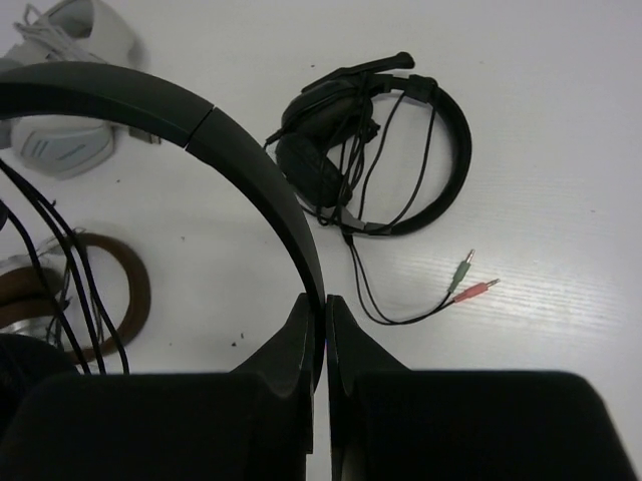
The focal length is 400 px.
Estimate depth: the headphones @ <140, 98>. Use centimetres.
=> Approximately 9.4 cm.
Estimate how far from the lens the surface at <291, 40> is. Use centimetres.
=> Approximately 45.8 cm.
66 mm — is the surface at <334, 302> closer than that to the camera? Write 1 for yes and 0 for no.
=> 0
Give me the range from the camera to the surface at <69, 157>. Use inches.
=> Approximately 18.1 in.
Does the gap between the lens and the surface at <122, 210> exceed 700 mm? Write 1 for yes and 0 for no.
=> 0
